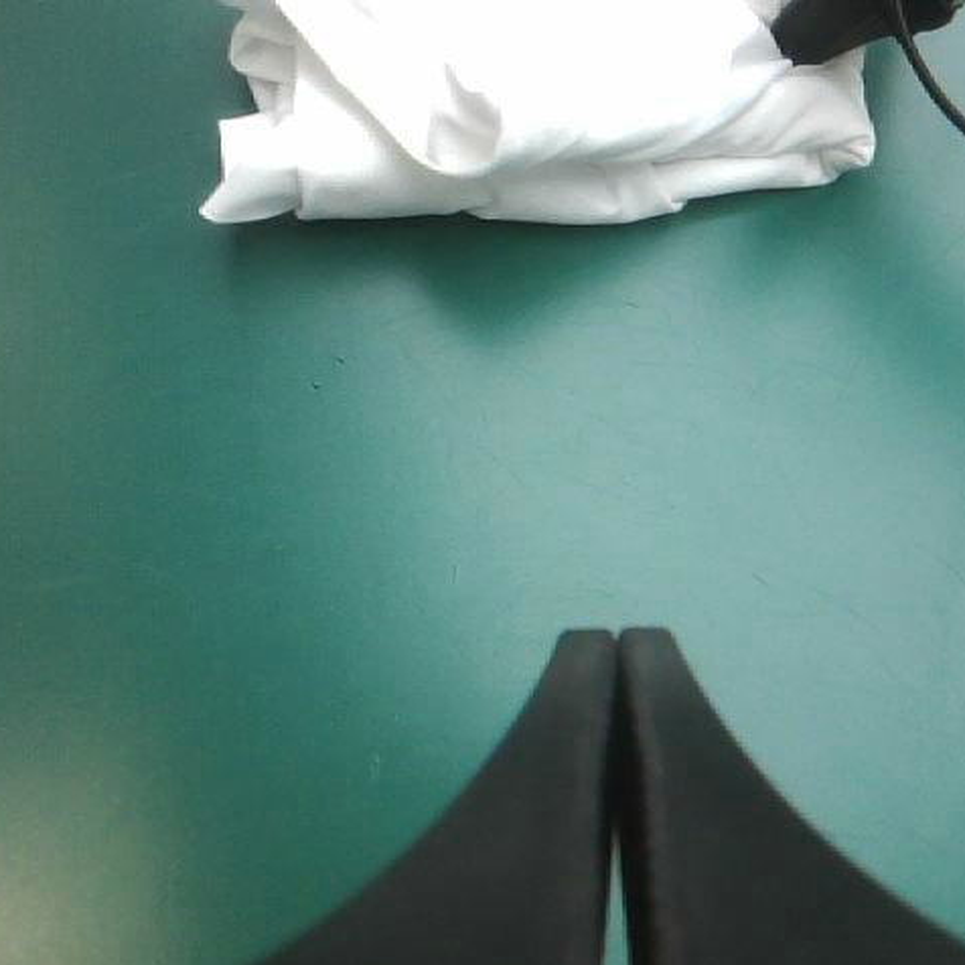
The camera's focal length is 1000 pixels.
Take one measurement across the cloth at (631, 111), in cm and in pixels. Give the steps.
Actual span ≈ 24.6 cm
Edge pixels: (258, 111), (864, 111)
Span in pixels = 864 − 258 = 606 px
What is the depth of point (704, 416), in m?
0.38
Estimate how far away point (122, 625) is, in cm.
33.3
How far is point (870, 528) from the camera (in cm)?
37.6
